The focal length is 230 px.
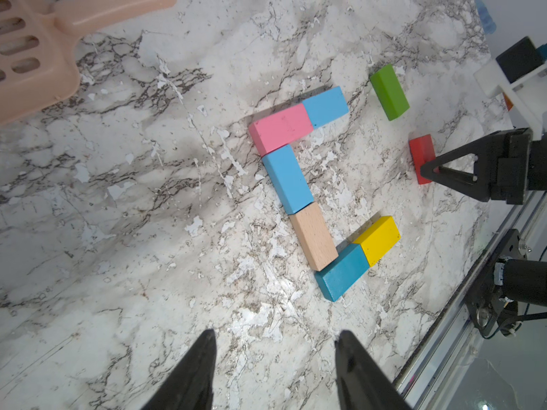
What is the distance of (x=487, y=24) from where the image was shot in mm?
491

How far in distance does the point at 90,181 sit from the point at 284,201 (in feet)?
0.509

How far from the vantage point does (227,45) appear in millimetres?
221

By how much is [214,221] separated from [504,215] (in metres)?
0.534

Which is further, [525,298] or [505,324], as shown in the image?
[505,324]

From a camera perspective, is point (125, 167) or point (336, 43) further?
point (336, 43)

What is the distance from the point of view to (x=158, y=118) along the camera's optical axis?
0.191 meters

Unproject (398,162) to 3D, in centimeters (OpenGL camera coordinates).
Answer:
(16.9, 5.4, -31.2)

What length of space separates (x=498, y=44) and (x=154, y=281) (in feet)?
2.469

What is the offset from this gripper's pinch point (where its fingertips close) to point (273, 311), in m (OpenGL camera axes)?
(-0.001, -0.044, -0.125)

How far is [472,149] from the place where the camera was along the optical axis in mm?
245

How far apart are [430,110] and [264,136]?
0.972 feet

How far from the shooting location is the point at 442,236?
0.342 m

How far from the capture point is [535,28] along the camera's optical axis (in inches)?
17.60

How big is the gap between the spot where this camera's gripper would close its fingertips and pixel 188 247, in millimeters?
123

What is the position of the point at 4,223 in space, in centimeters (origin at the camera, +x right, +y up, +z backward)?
(-17.2, -1.1, -14.8)

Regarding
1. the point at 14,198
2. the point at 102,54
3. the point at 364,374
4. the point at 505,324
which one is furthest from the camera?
the point at 505,324

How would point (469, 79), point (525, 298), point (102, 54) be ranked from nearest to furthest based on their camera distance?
point (102, 54)
point (525, 298)
point (469, 79)

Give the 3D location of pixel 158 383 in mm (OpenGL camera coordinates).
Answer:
(-89, -129, -176)

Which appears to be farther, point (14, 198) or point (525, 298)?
point (525, 298)

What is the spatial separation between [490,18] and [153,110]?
27.20 inches

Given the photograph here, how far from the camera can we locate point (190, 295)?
0.190 metres

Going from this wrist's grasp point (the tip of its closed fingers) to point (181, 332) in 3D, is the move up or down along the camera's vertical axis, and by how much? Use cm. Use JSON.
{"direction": "down", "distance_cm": 4.5}

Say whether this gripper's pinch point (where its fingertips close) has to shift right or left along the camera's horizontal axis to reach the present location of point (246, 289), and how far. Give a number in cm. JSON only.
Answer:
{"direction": "left", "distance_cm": 2.5}

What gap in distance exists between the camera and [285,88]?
9.66 inches

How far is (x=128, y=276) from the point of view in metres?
0.173

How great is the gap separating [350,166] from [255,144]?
0.123 metres
